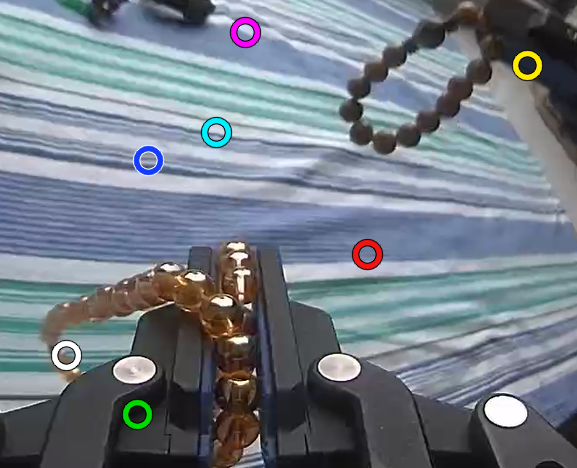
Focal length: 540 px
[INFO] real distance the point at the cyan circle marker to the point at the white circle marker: 20.9 cm.
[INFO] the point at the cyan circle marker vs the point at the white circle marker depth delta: 15.1 cm.
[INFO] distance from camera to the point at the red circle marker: 41.2 cm.
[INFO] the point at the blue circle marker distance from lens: 33.1 cm.
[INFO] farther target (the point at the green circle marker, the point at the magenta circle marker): The point at the magenta circle marker.
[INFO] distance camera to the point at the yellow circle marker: 20.8 cm.
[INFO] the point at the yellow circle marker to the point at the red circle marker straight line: 22.5 cm.
